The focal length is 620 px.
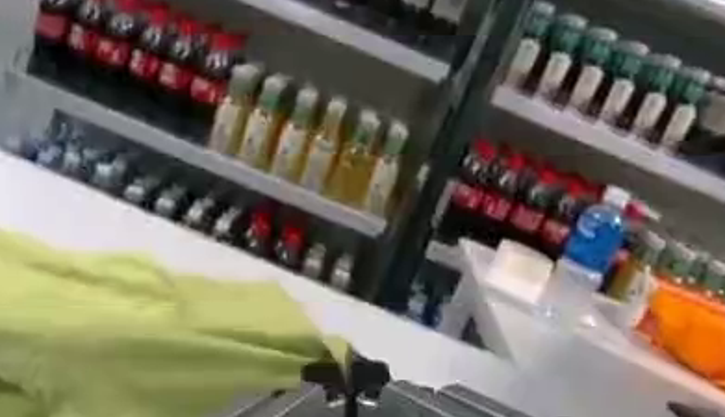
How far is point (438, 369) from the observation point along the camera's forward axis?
1.801 feet

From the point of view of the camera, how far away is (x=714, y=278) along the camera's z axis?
1.408 m

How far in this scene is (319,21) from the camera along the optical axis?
1291 mm

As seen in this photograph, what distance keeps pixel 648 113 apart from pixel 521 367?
36.48 inches

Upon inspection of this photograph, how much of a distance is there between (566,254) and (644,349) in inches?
8.56

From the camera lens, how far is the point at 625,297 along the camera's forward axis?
1.380m

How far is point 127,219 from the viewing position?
1.935ft

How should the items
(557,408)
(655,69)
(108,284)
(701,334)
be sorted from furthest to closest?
(655,69), (701,334), (557,408), (108,284)

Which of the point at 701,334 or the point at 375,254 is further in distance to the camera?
the point at 375,254

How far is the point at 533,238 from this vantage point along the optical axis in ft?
4.575

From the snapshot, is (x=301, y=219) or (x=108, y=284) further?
(x=301, y=219)

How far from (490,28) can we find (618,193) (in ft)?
1.528

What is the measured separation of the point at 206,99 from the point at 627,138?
90.9 cm

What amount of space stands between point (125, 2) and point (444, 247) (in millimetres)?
868

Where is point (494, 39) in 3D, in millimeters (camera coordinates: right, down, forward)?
(247, -317, 1196)

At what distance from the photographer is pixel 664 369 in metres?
0.879

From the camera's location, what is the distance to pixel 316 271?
1.379m

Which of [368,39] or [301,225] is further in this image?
[301,225]

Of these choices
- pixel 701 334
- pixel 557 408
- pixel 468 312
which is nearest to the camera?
pixel 557 408

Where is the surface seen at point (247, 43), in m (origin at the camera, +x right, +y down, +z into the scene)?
(-0.296, -0.420, 1.583)

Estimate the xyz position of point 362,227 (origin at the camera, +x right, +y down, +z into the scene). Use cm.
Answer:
(-0.2, 4.2, 134.0)

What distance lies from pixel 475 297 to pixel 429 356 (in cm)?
34.6

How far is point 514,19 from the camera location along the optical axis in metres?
1.193
